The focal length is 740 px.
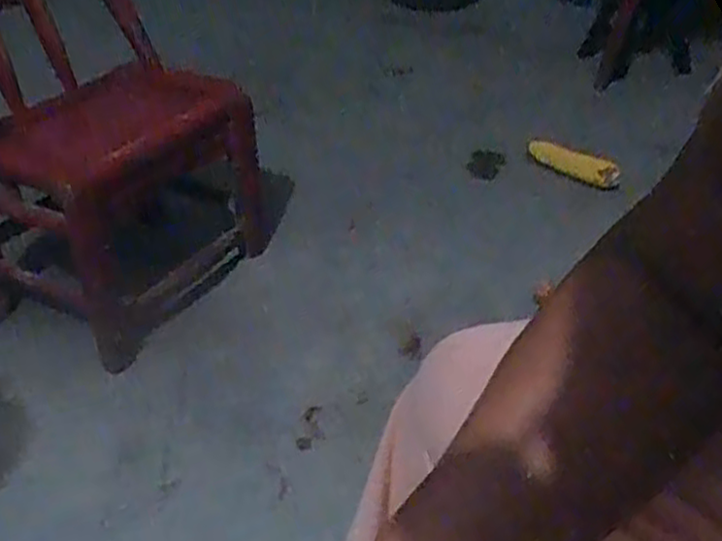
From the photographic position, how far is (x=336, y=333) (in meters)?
1.183

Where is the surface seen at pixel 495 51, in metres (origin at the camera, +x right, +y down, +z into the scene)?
(0.265, -0.431, 1.464)

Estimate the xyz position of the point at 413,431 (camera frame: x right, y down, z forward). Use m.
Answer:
(0.031, 0.096, 0.443)

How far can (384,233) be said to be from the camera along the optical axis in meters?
1.292

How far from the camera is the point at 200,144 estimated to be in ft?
3.412

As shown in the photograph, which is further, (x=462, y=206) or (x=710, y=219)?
(x=462, y=206)

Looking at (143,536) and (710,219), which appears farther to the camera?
(143,536)

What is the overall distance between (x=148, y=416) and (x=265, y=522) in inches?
13.48

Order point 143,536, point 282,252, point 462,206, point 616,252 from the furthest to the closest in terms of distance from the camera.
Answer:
1. point 462,206
2. point 282,252
3. point 143,536
4. point 616,252

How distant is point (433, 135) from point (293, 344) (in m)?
0.489

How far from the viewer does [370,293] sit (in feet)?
4.050

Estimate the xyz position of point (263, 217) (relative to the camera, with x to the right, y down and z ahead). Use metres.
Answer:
(-0.179, -0.097, 1.363)

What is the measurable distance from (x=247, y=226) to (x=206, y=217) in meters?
0.165

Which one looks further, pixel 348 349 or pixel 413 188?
pixel 413 188

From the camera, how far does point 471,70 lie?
1388 millimetres

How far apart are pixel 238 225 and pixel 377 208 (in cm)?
25.9

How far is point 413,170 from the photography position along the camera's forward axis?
133.6 centimetres

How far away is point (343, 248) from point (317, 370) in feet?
0.912

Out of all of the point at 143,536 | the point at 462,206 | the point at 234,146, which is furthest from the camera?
the point at 462,206

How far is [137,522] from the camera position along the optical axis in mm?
865

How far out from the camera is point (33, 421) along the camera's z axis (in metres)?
1.056

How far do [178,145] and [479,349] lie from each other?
67.2 centimetres

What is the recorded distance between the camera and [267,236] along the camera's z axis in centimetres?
140.6
